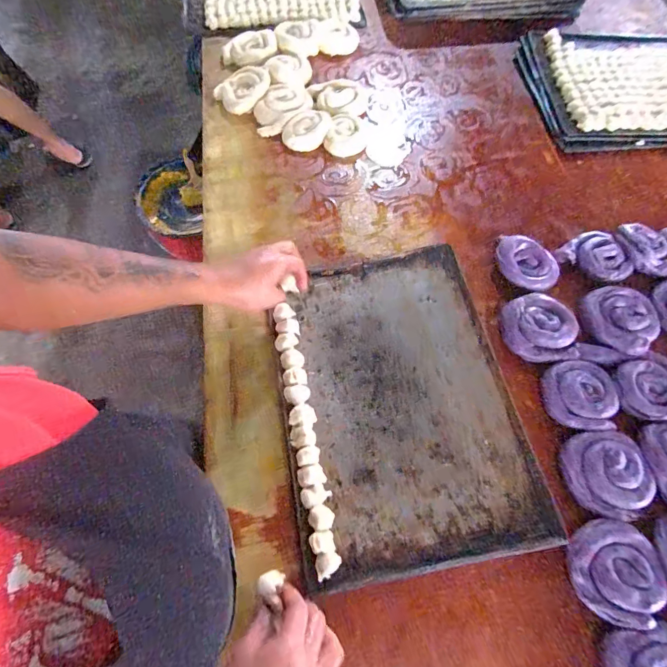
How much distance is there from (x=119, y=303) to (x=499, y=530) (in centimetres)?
53.6

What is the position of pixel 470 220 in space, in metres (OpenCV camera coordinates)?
(0.253, -0.213, 0.738)

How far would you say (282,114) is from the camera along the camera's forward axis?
0.760 meters

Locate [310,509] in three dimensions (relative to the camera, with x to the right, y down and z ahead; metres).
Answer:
(-0.033, 0.223, 0.522)

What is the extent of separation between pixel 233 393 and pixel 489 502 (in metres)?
0.377

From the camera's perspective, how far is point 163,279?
0.448 meters

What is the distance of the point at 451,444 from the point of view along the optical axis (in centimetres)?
55.4

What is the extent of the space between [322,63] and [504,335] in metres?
0.729

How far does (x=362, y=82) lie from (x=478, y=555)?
91.4 cm

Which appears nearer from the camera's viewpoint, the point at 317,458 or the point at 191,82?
the point at 317,458

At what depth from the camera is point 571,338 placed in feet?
2.120

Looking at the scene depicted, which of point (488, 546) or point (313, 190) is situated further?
point (313, 190)

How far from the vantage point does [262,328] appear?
0.604 meters

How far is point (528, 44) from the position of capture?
2.960ft

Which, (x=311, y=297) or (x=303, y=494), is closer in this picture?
(x=303, y=494)

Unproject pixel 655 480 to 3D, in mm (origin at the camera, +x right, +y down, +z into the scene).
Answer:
(422, 190, 566)

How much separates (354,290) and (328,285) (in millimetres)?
46

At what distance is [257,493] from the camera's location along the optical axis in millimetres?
546

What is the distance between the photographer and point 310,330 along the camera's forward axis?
627 mm

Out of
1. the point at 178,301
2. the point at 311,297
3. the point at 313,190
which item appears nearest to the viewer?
the point at 178,301

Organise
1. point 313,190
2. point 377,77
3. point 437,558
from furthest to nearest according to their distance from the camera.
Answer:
1. point 377,77
2. point 313,190
3. point 437,558

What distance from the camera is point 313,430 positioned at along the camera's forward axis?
56.5cm

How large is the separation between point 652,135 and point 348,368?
32.23 inches
